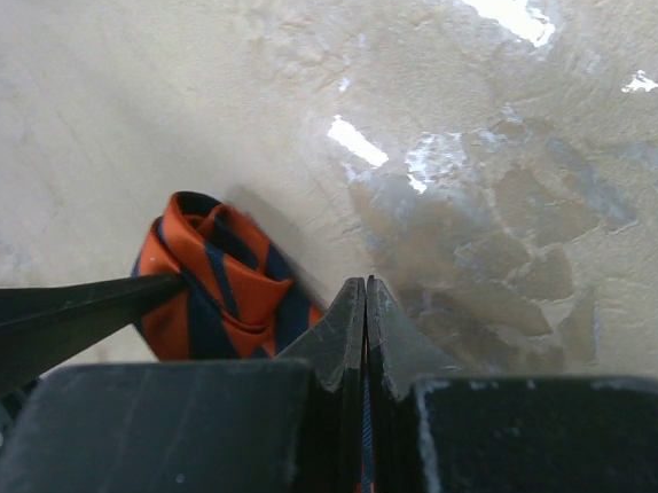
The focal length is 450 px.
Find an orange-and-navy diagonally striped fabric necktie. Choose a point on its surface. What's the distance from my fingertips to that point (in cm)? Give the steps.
Where the fingertips would meet: at (365, 287), depth ~ 14.9 cm
Orange-and-navy diagonally striped fabric necktie: at (242, 306), depth ~ 16.7 cm
Ahead = object depth - fingertip depth = 16.7 - 14.9 = 1.8 cm
Right of the fingertips ~ -4.6 cm
Down from the fingertips ~ 0.9 cm
Distance = sqrt(ahead**2 + right**2 + down**2) = sqrt(1.8**2 + (-4.6)**2 + 0.9**2) = 5.0 cm
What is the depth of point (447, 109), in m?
0.143
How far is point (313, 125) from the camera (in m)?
0.168
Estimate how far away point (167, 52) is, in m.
0.197
